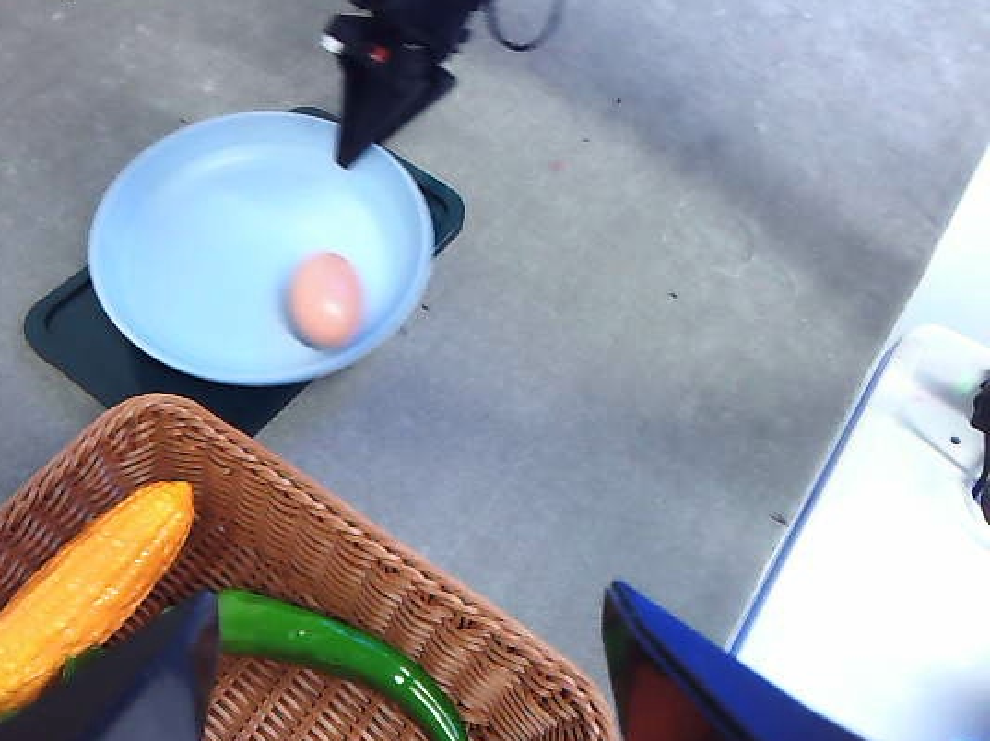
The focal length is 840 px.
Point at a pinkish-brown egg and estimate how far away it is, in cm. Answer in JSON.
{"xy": [329, 297], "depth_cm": 51.8}
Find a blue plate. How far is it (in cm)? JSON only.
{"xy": [207, 242], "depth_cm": 57.6}
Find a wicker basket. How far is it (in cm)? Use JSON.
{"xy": [365, 555], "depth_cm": 41.0}
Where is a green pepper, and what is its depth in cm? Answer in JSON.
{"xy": [365, 666], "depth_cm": 40.2}
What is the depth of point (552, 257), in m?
0.587
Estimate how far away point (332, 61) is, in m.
0.682
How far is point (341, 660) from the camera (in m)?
0.402
